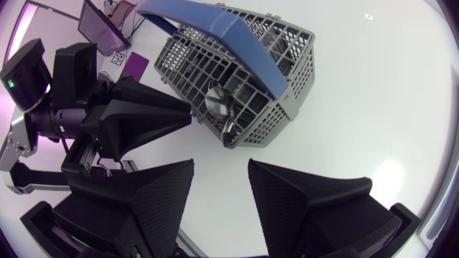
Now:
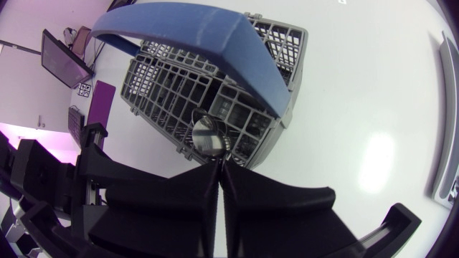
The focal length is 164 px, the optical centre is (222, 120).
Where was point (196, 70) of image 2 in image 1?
[220, 54]
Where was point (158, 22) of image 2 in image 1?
[190, 14]
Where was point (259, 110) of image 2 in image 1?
[262, 92]
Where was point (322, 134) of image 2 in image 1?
[324, 134]
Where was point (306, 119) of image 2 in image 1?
[312, 117]
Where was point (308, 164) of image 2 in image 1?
[305, 159]
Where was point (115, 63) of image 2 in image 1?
[152, 38]
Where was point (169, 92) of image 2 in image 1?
[196, 69]
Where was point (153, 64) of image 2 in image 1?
[187, 44]
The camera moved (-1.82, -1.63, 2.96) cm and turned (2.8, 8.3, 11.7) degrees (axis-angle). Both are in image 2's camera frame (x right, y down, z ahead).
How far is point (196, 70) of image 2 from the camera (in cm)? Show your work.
Match in image 1: (220, 54)
Lens distortion: too large to triangulate
Depth by eye ≈ 15.4 cm
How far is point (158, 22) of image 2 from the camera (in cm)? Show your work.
Match in image 1: (190, 14)
Lens distortion: too large to triangulate
Depth by eye ≈ 4.9 cm
